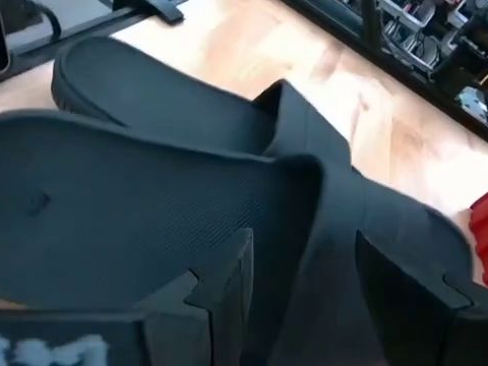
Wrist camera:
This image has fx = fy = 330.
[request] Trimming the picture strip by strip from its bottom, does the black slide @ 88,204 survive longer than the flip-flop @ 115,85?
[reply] no
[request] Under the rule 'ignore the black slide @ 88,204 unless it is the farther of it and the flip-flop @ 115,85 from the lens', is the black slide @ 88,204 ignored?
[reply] yes
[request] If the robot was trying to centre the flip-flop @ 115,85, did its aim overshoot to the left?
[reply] no
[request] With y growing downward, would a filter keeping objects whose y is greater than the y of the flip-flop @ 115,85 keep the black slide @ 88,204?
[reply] yes
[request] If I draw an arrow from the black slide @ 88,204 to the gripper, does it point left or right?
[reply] right
